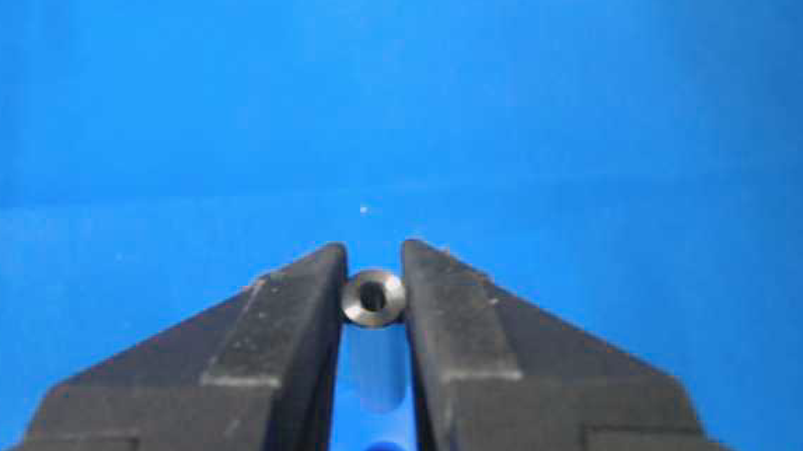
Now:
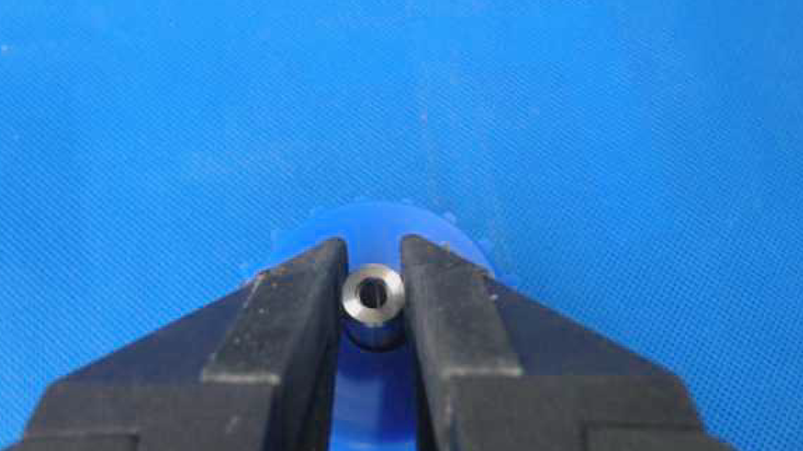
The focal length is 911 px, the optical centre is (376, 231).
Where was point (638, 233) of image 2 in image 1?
hidden
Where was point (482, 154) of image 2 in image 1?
hidden
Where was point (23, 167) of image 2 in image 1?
hidden
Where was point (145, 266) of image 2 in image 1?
hidden
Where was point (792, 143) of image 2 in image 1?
[711, 352]
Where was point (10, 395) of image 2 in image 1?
out of view
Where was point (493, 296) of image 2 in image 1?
on the gripper
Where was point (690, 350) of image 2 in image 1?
out of view
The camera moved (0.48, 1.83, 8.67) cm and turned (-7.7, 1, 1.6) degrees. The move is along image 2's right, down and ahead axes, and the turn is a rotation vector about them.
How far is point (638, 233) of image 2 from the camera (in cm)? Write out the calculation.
Same point in image 1: hidden, so can't triangulate
Depth ≈ 22.0 cm
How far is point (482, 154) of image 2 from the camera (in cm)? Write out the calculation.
Same point in image 1: hidden, so can't triangulate
Depth ≈ 22.8 cm
